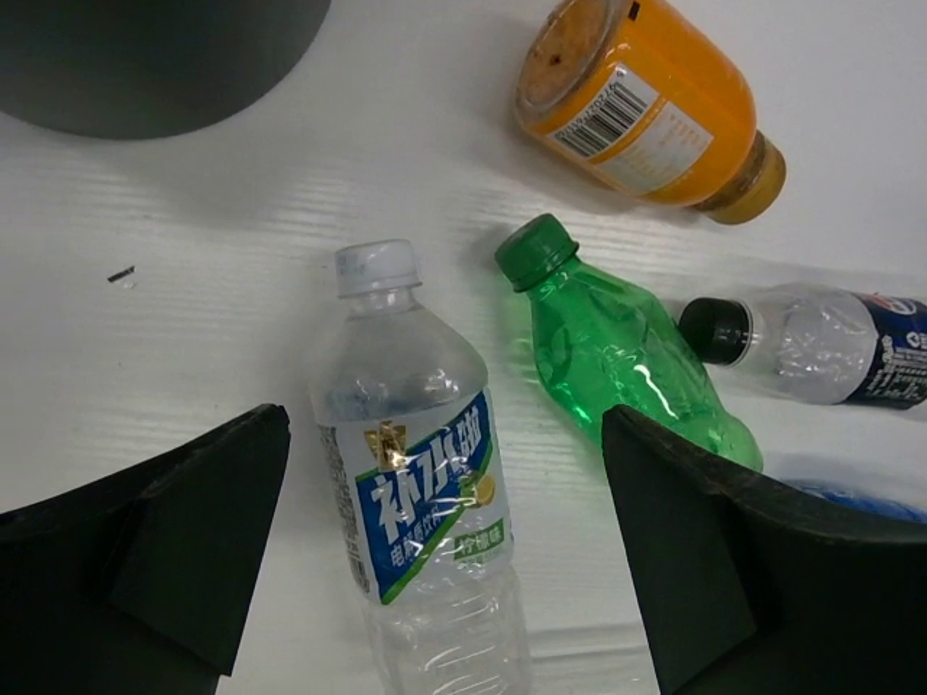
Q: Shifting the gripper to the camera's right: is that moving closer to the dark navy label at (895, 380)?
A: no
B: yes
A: B
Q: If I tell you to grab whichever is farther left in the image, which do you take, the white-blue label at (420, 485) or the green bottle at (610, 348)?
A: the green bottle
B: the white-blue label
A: B
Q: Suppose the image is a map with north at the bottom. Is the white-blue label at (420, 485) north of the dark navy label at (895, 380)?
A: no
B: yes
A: B
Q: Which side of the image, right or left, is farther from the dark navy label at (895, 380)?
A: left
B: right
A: A
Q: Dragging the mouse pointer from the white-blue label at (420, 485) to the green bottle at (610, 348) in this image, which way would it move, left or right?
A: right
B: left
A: A
